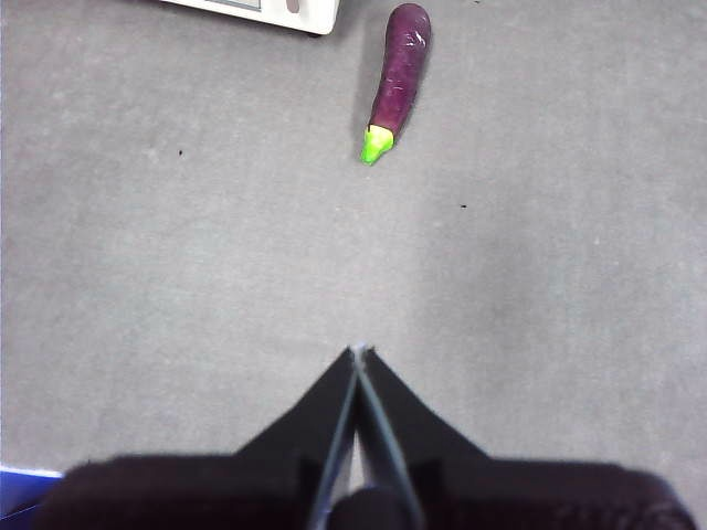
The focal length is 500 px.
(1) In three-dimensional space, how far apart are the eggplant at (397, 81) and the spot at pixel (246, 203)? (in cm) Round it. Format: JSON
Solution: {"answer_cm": 17}
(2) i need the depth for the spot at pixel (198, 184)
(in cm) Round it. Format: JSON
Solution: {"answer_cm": 42}
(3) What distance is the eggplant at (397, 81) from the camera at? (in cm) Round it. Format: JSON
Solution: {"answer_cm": 44}
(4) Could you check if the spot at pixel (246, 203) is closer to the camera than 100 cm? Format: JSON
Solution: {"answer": true}
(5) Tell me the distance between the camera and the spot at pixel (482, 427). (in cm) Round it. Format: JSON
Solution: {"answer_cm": 38}
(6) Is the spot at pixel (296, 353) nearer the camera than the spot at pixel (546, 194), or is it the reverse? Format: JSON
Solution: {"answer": "spot at pixel (296, 353)"}
